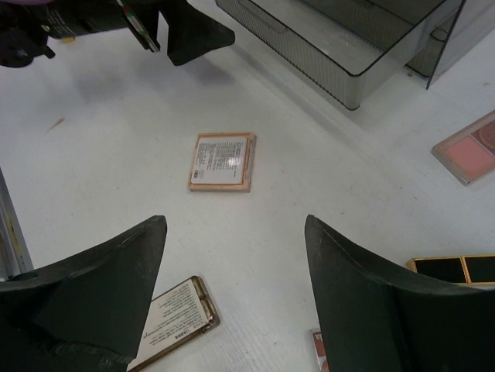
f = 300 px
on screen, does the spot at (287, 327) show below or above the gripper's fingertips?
Below

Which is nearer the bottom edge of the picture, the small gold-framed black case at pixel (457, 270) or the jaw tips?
The small gold-framed black case at pixel (457, 270)

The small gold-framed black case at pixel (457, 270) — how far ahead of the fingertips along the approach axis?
~20 millimeters

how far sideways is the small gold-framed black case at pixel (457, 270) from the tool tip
Right 172 millimeters

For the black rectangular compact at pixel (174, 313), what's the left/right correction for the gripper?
Left 64 millimeters

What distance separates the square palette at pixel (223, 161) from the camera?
~340 millimeters

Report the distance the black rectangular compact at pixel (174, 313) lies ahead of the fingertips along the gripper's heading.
~9 millimeters

